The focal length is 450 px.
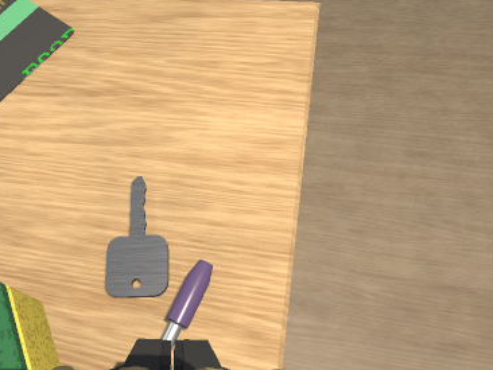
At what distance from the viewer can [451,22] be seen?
1209mm

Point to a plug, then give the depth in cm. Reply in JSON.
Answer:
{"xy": [187, 300], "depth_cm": 16.5}

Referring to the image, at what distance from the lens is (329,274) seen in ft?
3.029

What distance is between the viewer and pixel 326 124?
108.0cm

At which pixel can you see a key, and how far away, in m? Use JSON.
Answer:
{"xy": [137, 255], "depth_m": 0.179}

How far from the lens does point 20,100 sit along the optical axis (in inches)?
8.53

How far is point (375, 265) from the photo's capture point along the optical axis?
93.4 cm

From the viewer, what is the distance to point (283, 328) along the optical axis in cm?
17.2

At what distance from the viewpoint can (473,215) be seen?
985mm

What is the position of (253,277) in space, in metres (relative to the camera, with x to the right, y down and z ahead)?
(0.003, 0.037, 0.179)

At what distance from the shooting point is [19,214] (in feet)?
0.621

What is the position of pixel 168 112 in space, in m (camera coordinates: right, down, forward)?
(-0.037, -0.034, 0.214)
